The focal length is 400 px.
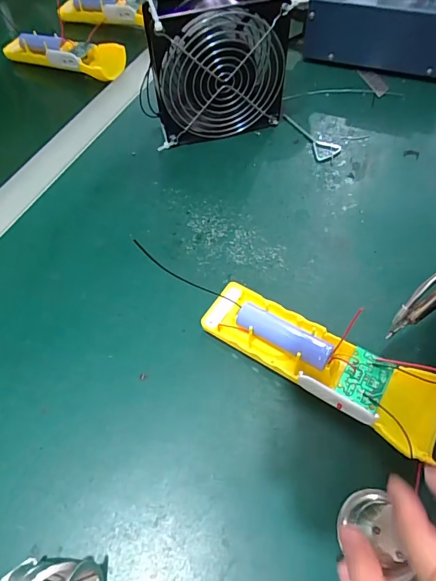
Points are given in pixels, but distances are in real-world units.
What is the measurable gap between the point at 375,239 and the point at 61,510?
11.87 inches

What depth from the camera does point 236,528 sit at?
238 millimetres

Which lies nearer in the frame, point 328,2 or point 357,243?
point 357,243

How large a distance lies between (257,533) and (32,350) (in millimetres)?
196

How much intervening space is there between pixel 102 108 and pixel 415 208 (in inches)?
13.47

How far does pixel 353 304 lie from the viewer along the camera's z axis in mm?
311

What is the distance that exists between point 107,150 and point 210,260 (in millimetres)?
176

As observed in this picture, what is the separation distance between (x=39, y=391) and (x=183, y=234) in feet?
0.544

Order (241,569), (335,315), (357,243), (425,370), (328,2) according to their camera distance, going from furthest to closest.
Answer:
1. (328,2)
2. (357,243)
3. (335,315)
4. (425,370)
5. (241,569)

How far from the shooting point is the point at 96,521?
9.58 inches

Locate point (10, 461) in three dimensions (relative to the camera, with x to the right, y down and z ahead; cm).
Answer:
(-13.2, 10.8, 26.0)

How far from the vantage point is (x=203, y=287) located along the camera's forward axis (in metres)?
0.324

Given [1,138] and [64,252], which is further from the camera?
[1,138]

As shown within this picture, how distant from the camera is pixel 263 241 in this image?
34.1cm

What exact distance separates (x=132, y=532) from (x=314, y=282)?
211 mm

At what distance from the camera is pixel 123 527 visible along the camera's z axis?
242mm

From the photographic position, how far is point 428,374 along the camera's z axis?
0.821 ft

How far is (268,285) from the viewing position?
1.059 ft

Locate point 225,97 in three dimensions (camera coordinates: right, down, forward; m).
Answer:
(0.007, -0.183, 0.371)

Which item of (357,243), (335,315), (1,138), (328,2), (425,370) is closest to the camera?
(425,370)

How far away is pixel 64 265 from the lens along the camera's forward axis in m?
0.338

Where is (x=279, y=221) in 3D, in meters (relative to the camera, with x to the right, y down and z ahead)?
(0.055, -0.062, 0.353)

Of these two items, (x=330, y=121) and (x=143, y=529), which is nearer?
(x=143, y=529)
